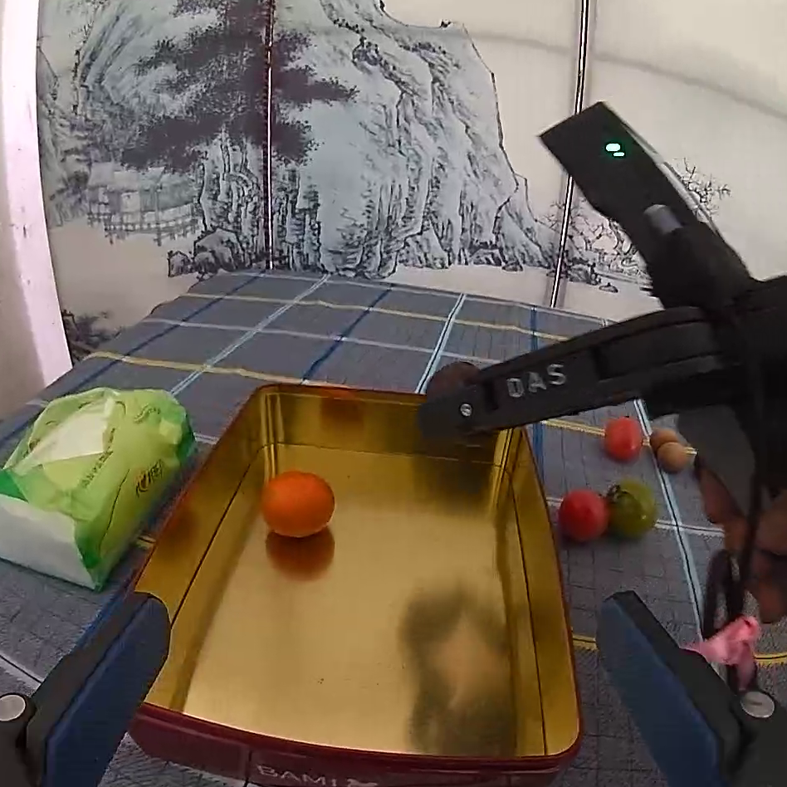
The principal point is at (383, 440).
Q1. Give the small round orange tangerine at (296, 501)'s coordinates in the camera frame, in inches, with axes x right, y down, z forward.
A1. [-1.8, 1.1, 10.4]

Q2. In inches, what is the displacement from the camera's optical center to the green plastic packet? Use the axes x right, y down, z forward.
A2. [-5.9, 0.3, 9.5]

